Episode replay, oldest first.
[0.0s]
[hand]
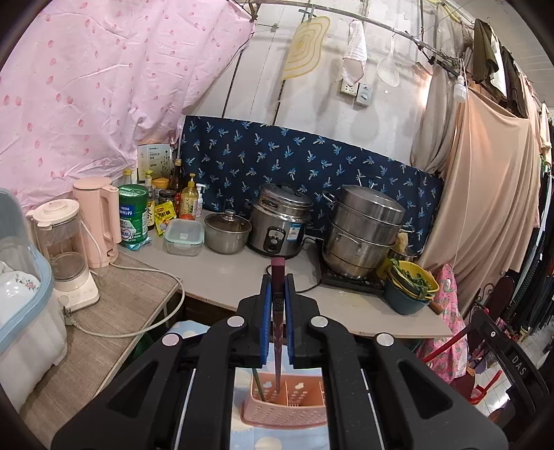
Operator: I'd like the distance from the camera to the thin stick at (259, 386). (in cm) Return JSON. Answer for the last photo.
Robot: {"result_cm": 27.6}
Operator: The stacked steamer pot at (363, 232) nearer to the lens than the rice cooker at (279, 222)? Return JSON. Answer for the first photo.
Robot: {"result": true}
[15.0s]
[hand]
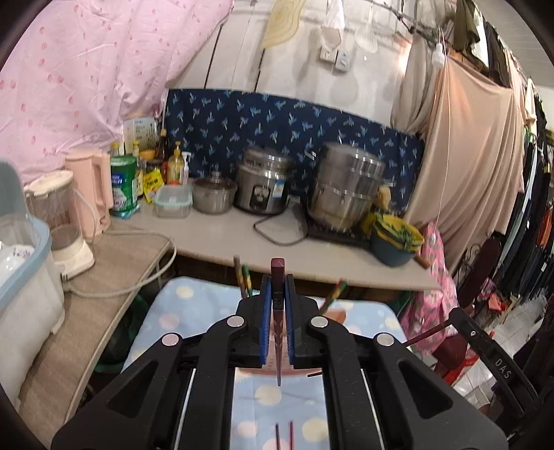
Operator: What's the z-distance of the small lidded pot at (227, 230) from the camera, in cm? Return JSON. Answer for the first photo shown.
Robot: {"result_cm": 76.6}
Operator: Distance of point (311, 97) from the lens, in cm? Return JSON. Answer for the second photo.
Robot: {"result_cm": 100.1}
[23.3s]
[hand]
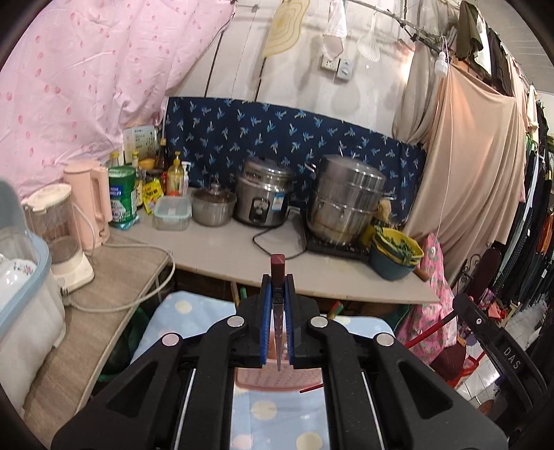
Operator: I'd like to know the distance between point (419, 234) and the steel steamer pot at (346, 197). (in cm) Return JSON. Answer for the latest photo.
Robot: {"result_cm": 66.6}
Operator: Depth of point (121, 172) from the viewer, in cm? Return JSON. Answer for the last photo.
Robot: {"result_cm": 57.3}
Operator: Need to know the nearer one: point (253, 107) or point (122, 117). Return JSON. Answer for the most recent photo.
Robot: {"result": "point (122, 117)"}
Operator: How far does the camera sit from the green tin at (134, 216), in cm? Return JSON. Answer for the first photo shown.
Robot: {"result_cm": 59.2}
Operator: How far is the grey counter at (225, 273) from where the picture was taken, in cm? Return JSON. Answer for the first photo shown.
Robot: {"result_cm": 69.0}
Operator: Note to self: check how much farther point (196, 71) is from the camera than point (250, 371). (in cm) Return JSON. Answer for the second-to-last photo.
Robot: {"result_cm": 55.9}
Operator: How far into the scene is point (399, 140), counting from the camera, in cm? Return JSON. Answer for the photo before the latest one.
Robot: {"result_cm": 95.8}
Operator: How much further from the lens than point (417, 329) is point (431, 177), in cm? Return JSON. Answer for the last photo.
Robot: {"result_cm": 14.5}
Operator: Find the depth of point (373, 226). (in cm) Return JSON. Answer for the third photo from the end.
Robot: {"result_cm": 67.3}
